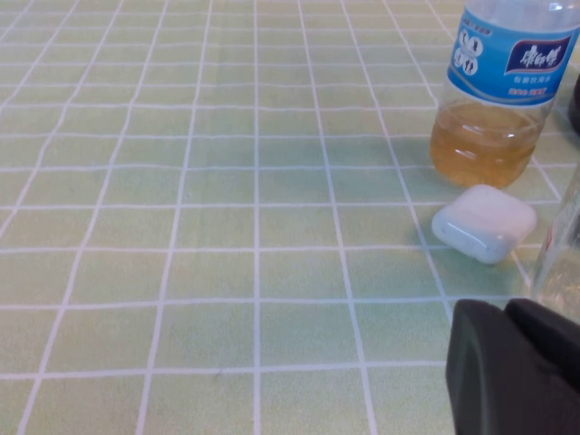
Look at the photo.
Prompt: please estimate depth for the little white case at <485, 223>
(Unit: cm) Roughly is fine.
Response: 30 centimetres.

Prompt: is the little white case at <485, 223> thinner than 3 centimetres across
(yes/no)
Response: No.

